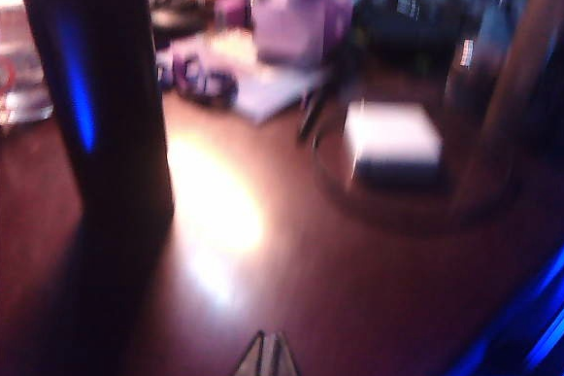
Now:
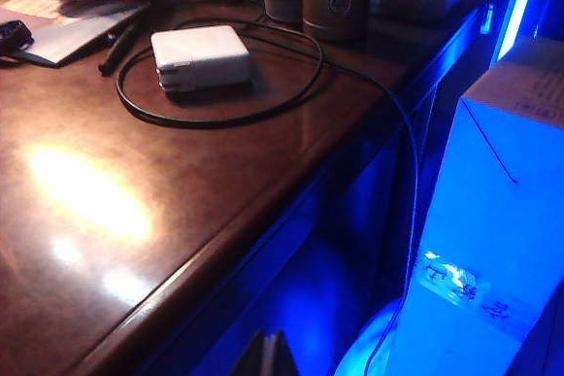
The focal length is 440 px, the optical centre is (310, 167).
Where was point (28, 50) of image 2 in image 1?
[236, 101]
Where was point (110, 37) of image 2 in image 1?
[303, 99]
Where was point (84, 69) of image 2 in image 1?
[281, 129]
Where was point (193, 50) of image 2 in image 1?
[389, 138]
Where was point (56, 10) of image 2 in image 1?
[254, 56]
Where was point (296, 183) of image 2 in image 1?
[490, 318]
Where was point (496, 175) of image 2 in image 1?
out of view
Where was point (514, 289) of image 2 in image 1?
out of view
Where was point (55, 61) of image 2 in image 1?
[259, 118]
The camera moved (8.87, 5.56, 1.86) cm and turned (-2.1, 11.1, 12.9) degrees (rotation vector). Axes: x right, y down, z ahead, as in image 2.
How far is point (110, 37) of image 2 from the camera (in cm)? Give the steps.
In image 1: (303, 99)
Lens distortion: small
Without the rotation = (303, 99) rotated by (2.1, -11.1, -12.9) degrees = (199, 94)
Shift in x = 199 − 110 = 89 px
Pixels from centre = 199 − 310 = -111 px
Depth = (focal length × move right − pixels from centre × move ahead) ÷ shift = (440 × 8.87 − (-111) × 1.86) ÷ 89 = (3902.8 − (-206.46)) ÷ 89 = 4109.26 ÷ 89 = 46.2 cm
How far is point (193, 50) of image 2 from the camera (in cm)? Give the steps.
In image 1: (389, 138)
Lens distortion: small
Without the rotation = (389, 138) rotated by (2.1, -11.1, -12.9) degrees = (294, 115)
Shift in x = 294 − 193 = 101 px
Pixels from centre = 294 − 310 = -16 px
Depth = (focal length × move right − pixels from centre × move ahead) ÷ shift = (440 × 8.87 − (-16) × 1.86) ÷ 101 = (3902.8 − (-29.76)) ÷ 101 = 3932.56 ÷ 101 = 38.9 cm
